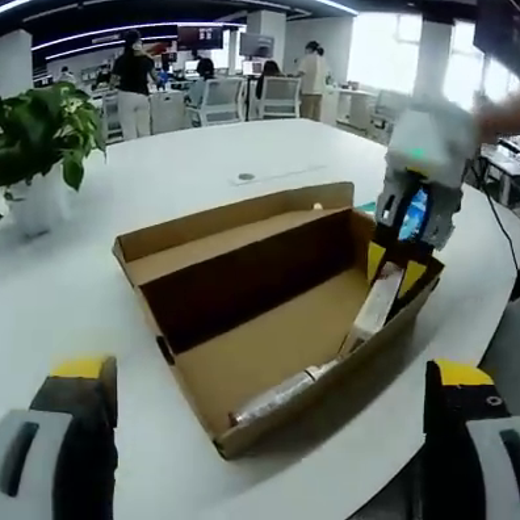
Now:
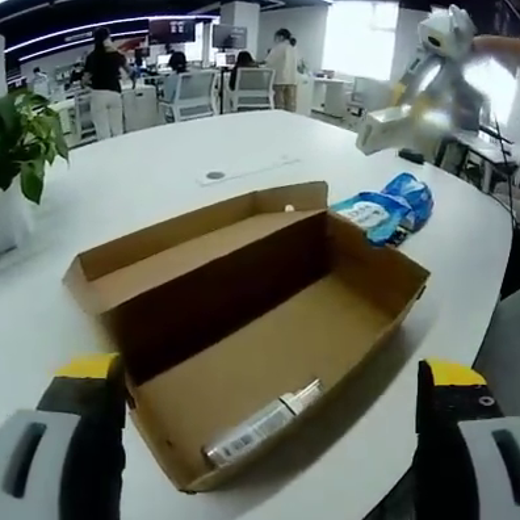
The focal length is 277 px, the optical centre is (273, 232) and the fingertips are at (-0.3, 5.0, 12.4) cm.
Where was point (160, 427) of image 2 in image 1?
[192, 393]
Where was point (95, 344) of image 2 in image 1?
[129, 318]
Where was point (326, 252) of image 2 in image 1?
[350, 247]
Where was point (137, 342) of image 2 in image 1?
[174, 314]
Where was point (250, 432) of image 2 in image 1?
[276, 399]
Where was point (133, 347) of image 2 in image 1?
[169, 320]
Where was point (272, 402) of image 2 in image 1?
[298, 374]
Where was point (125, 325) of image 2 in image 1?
[160, 301]
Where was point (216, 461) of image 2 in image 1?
[243, 421]
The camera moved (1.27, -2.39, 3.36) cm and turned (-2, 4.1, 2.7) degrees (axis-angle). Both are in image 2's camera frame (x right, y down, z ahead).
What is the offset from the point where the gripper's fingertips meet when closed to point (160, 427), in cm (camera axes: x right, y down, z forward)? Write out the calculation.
In image 1: (192, 393)
Lens distortion: too large to triangulate
Depth ≈ 18.9 cm
Right of the camera ≈ -10.1 cm
Down from the camera ≈ 17.5 cm
From the fingertips = (right, down, depth) - fingertips = (-10.1, 17.5, 18.9) - (-0.3, 5.0, 12.4) = (-9.8, 12.5, 6.5) cm
Between the fingers? no
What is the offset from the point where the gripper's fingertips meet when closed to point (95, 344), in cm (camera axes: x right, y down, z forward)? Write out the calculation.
In image 1: (129, 318)
Lens distortion: too large to triangulate
Depth ≈ 25.2 cm
Right of the camera ≈ -20.5 cm
Down from the camera ≈ 12.9 cm
From the fingertips = (right, down, depth) - fingertips = (-20.5, 12.9, 25.2) - (-0.3, 5.0, 12.4) = (-20.2, 7.9, 12.8) cm
Between the fingers? no
